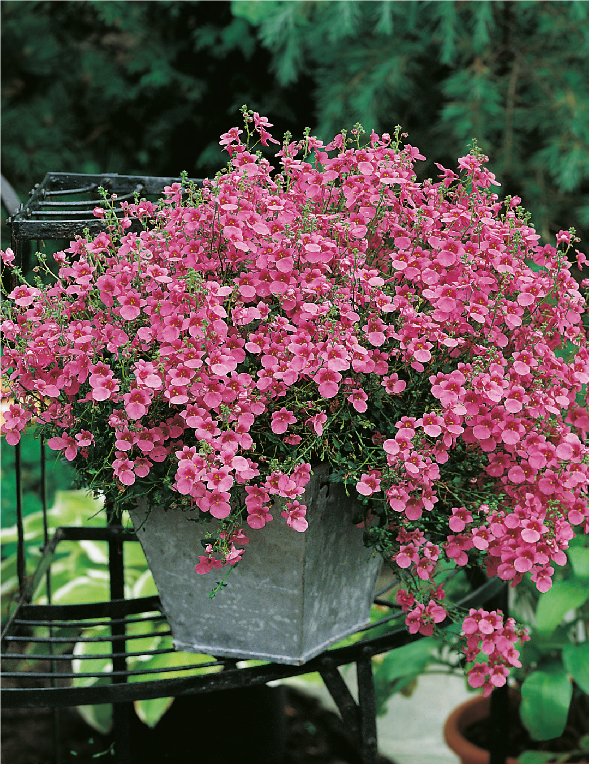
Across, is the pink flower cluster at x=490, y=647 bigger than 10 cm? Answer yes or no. No.
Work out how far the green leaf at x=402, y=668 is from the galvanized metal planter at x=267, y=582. 58.6 cm.
